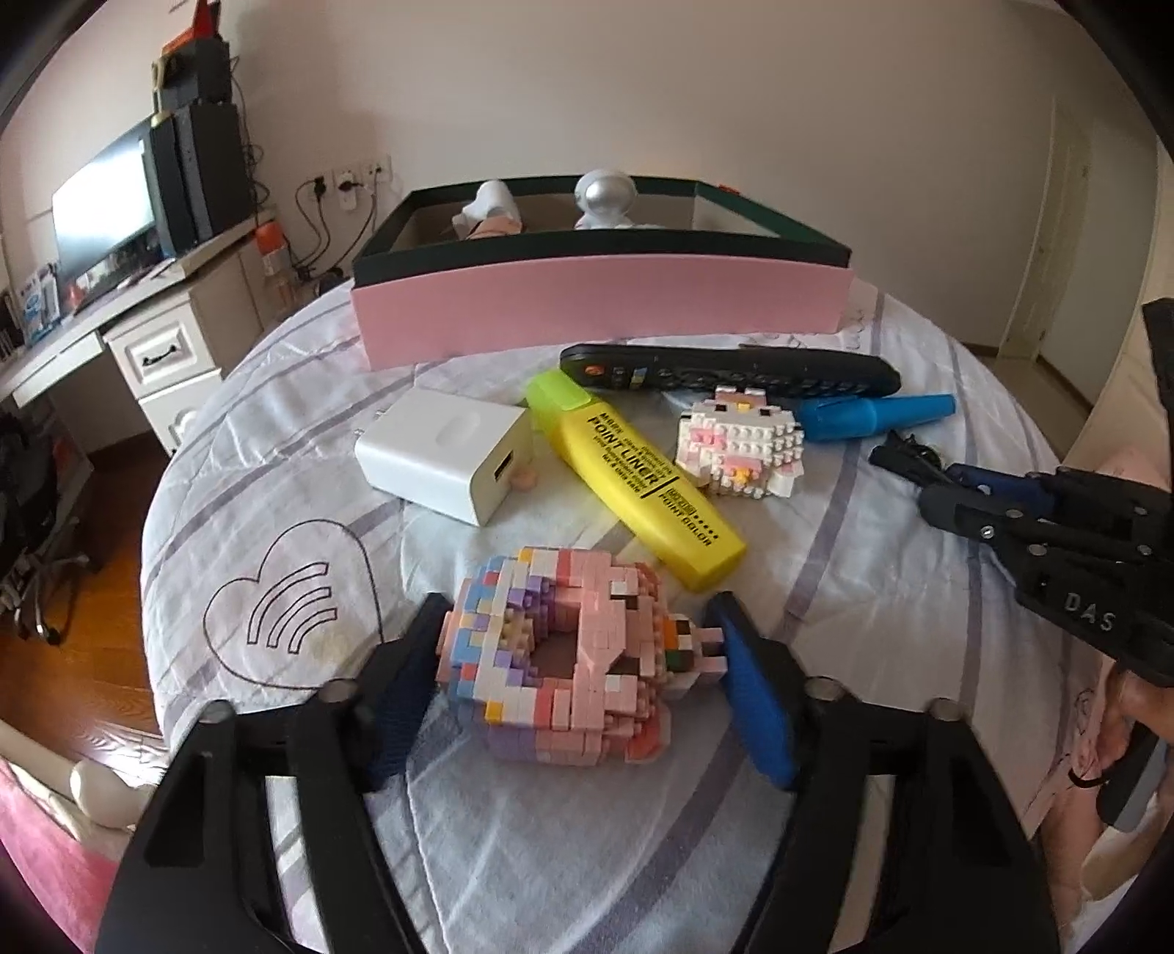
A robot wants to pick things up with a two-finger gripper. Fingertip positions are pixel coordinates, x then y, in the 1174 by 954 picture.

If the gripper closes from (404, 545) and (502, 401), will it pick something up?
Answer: Yes

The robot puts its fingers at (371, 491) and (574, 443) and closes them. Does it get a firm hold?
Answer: No

